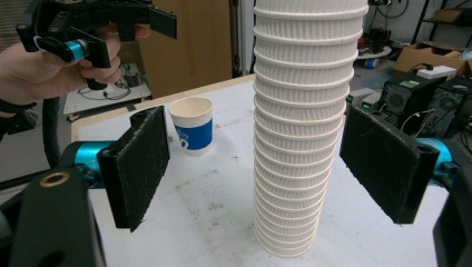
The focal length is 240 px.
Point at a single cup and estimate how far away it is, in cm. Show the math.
Position in the image: (192, 126)
Edge pixels: (190, 98), (192, 155)
Span in pixels = sqrt((192 - 190)^2 + (155 - 98)^2) = 57 px
Physical span: about 10.5 cm
Distance = focal length * physical span / span in pixels = 240 * 10.5 / 57 = 44.2 cm
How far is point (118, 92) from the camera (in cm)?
207.7
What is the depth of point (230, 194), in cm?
37.6
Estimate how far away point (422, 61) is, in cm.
220.8
